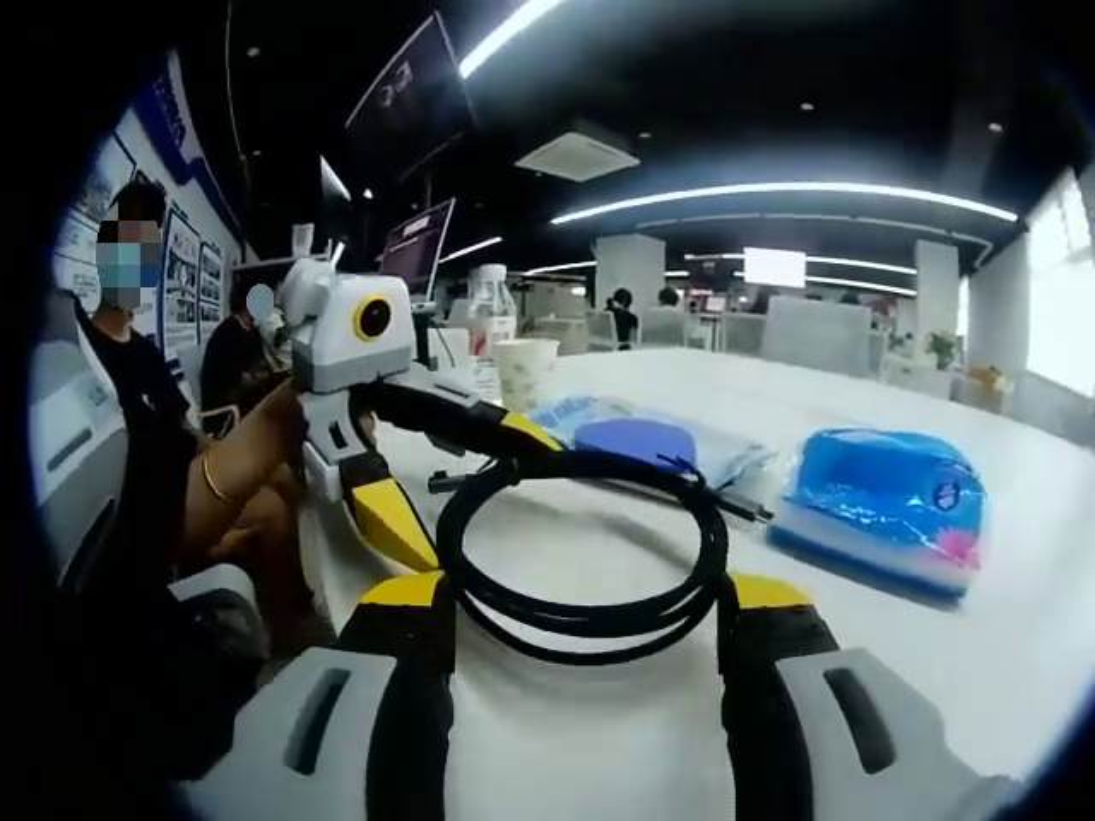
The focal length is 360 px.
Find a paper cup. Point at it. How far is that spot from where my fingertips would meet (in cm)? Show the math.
Where the fingertips would meet: at (608, 563), depth ≈ 12.8 cm
Paper cup: at (526, 360), depth ≈ 36.1 cm
Ahead = object depth - fingertip depth = 36.1 - 12.8 = 23.3 cm
Right of the fingertips ≈ -6.4 cm
Down from the fingertips ≈ -11.2 cm
Straight-line distance = √(ahead² + right² + down²) = √(23.3² + (-6.4)² + (-11.2)²) = 26.6 cm
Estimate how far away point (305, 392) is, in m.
0.180
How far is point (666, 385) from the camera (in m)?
0.596
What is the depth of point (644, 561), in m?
0.175
